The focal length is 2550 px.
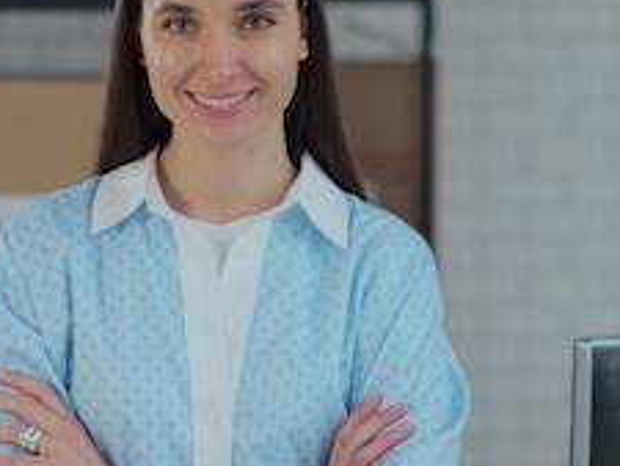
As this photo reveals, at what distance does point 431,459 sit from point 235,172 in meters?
0.31

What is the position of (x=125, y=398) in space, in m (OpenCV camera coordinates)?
(-0.16, 0.14, 2.21)

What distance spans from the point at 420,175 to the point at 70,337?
74.9 inches

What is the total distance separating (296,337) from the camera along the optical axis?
2226 millimetres

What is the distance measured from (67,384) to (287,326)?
0.68 ft

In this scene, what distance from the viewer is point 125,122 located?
7.64 ft

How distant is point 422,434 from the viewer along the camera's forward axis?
88.2 inches

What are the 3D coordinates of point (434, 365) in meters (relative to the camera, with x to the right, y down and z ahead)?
(0.11, 0.12, 2.28)

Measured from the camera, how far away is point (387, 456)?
2206 mm

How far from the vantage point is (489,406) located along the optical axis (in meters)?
5.60

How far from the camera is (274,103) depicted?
2218mm

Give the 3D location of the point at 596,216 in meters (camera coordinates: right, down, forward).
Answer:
(0.62, -0.04, 5.58)

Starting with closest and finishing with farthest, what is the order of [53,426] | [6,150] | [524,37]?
[53,426], [6,150], [524,37]

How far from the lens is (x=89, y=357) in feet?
7.31

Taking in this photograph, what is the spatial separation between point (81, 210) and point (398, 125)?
1943 millimetres

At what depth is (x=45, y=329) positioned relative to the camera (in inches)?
88.8

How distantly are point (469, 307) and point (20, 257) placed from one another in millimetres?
3358

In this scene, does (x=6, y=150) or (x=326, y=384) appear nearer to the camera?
(x=326, y=384)

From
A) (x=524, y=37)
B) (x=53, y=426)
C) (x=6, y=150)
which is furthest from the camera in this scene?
(x=524, y=37)

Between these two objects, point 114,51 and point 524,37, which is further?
point 524,37

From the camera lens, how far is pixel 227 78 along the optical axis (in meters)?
2.17

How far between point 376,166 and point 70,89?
2.11 ft

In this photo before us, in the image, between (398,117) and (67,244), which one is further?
(398,117)
